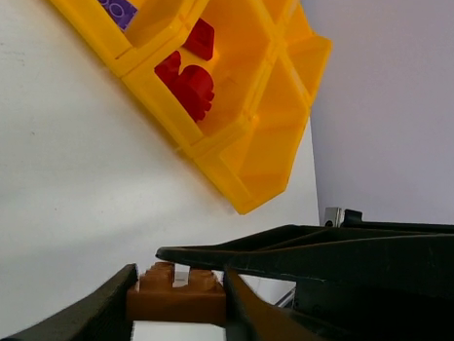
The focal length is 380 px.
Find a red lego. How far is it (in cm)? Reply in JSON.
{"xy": [200, 42], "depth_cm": 43.9}
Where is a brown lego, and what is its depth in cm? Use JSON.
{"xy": [198, 301], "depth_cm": 12.2}
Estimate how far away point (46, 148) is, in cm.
32.9
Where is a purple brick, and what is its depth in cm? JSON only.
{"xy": [120, 9], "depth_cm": 34.1}
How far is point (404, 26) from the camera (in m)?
0.61
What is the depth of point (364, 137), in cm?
70.2
